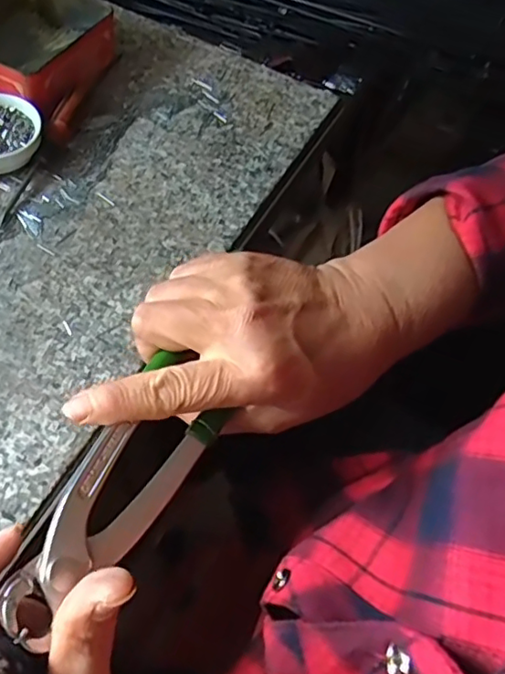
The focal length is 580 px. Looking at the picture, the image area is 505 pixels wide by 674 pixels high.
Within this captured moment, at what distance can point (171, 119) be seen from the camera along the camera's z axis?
18.70 inches

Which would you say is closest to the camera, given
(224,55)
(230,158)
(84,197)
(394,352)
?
(394,352)

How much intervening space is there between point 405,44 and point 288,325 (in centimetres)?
38.7

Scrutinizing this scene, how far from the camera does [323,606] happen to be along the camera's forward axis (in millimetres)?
294

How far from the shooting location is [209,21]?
0.56 meters

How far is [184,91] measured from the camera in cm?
49.7

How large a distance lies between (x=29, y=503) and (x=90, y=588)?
132mm

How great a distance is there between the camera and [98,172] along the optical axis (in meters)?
0.43

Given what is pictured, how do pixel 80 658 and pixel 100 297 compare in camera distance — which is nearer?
pixel 80 658

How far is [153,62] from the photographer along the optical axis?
20.20 inches

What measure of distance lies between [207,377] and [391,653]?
12.8 centimetres

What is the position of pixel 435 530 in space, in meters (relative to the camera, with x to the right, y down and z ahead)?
(0.071, 0.077, 0.269)

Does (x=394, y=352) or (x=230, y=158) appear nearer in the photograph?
(x=394, y=352)

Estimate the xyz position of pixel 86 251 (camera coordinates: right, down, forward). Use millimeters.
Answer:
(-118, -61, 389)

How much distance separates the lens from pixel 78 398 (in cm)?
23.6

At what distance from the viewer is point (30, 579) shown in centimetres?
21.0

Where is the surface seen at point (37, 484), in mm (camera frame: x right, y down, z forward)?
(-118, 79, 308)

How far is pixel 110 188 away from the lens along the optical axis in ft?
1.39

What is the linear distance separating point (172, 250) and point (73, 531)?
0.23 meters

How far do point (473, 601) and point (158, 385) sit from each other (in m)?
0.14

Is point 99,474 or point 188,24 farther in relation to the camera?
point 188,24

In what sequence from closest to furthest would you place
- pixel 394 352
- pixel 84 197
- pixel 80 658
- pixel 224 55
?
pixel 80 658, pixel 394 352, pixel 84 197, pixel 224 55
